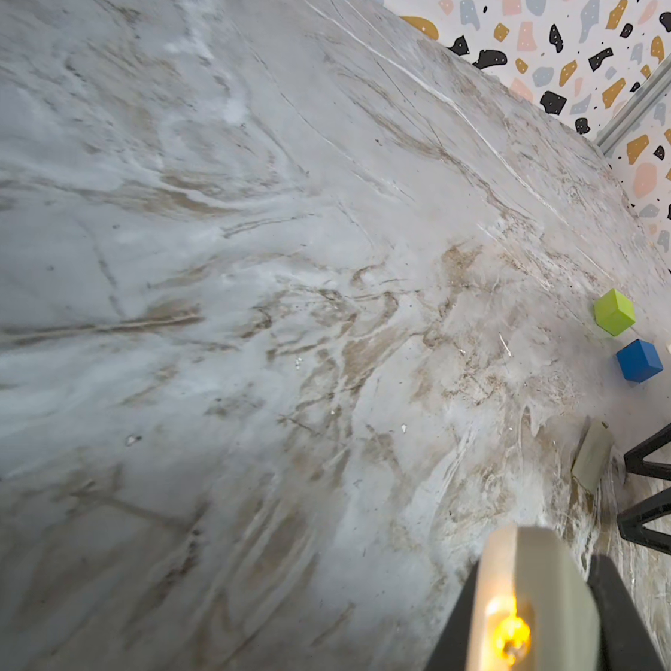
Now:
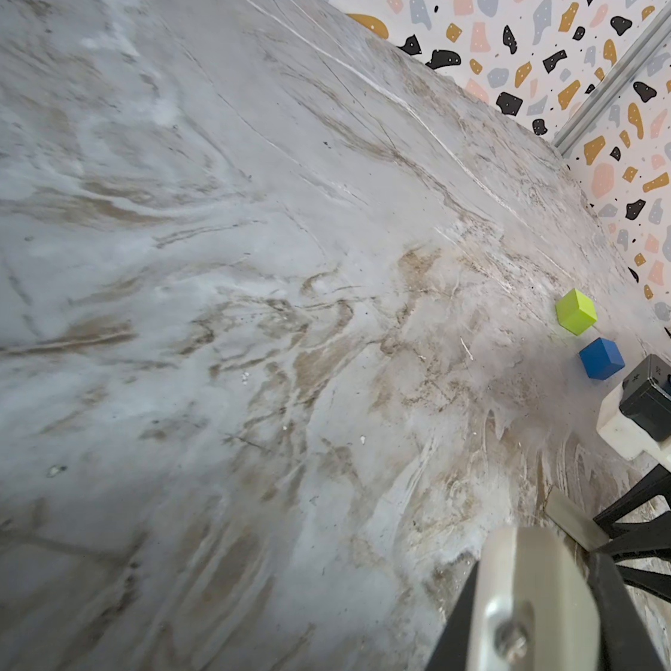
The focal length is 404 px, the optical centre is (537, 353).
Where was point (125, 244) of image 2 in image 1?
[196, 233]
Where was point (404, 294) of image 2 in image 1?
[447, 288]
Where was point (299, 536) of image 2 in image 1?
[343, 517]
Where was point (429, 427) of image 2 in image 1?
[467, 420]
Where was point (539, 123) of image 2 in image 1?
[581, 121]
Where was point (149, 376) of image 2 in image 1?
[214, 357]
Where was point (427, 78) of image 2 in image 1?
[474, 77]
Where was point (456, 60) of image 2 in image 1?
[502, 59]
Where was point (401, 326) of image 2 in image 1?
[443, 320]
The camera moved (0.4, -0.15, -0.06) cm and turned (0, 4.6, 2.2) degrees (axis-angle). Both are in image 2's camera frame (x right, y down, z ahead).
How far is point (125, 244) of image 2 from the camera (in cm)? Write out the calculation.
Same point in image 1: (196, 233)
Lens distortion: small, but non-square pixels can throw off triangulation
Depth by eye ≈ 17.8 cm
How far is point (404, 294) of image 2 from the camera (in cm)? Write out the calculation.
Same point in image 1: (447, 288)
Lens distortion: small
With the camera's turn undone = (447, 288) rotated by (0, -4.6, -2.2) degrees = (410, 291)
Disparity in x = 410 - 404 = 6 px, too small to triangulate
Depth by eye ≈ 28.6 cm
